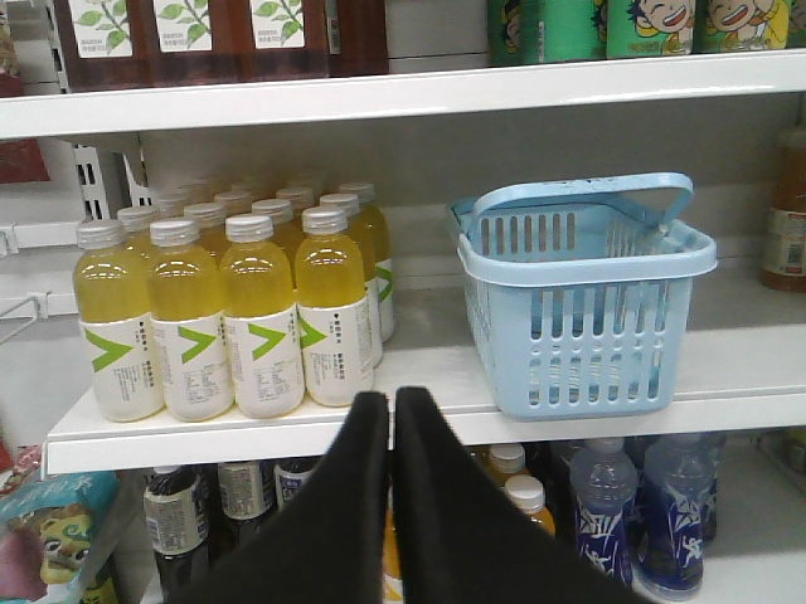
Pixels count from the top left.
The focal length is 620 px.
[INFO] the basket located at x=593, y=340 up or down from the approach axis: down
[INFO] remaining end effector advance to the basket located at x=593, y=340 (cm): 35
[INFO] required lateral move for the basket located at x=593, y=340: right
